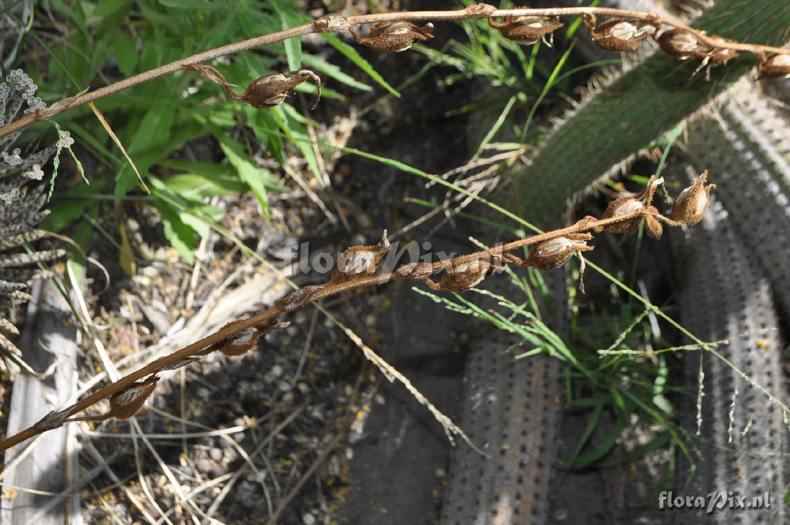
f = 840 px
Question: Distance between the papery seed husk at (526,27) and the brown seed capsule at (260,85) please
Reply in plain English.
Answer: Roughly 8.8 cm.

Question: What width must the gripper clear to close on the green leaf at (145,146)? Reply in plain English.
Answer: Probably around 1.3 cm.

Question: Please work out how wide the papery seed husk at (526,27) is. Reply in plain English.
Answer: Around 0.9 cm, I'd say.

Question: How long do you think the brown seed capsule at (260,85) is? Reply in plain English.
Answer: Roughly 3.8 cm.

